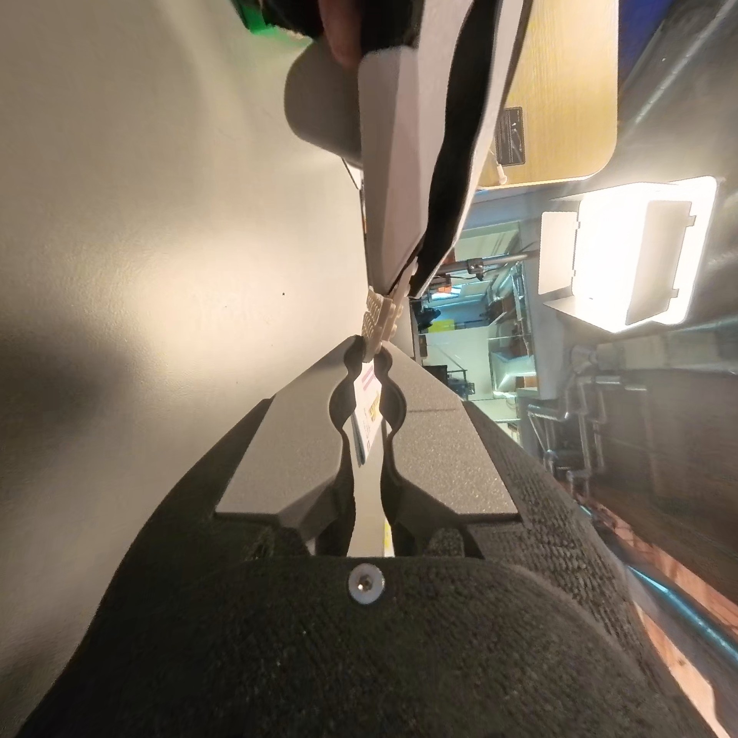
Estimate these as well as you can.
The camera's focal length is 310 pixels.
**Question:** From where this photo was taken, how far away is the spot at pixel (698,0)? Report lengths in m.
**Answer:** 1.079 m

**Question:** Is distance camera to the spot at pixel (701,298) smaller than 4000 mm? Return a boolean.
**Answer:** true

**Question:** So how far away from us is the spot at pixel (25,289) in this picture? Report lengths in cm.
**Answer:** 7.6 cm

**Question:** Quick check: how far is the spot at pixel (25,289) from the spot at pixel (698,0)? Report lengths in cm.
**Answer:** 203.3 cm

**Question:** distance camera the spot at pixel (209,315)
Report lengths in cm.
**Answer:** 13.9 cm

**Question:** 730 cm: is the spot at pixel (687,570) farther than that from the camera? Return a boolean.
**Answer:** false

